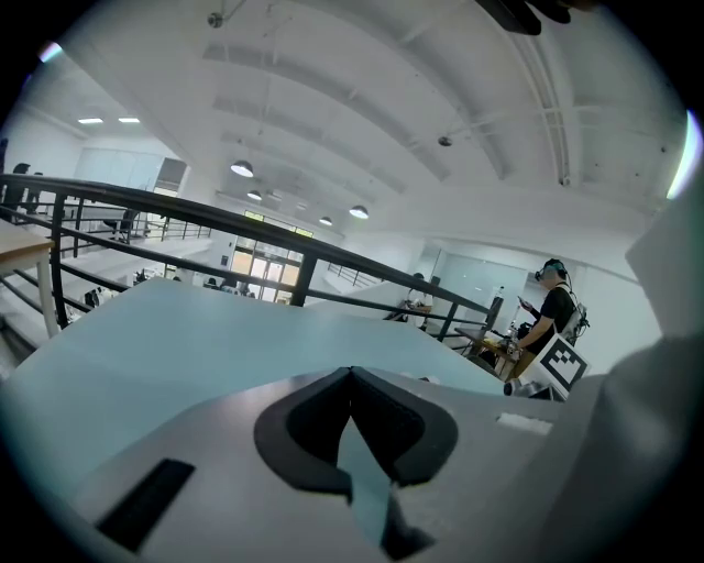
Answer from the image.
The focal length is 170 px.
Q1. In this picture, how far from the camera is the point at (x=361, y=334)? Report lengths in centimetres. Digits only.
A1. 59.5

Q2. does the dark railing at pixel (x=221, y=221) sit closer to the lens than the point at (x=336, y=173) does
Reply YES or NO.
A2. YES

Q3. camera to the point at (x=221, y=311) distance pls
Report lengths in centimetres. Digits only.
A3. 39.8

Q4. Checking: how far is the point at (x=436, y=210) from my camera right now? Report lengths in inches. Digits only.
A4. 144.9

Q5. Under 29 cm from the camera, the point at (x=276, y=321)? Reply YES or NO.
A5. NO

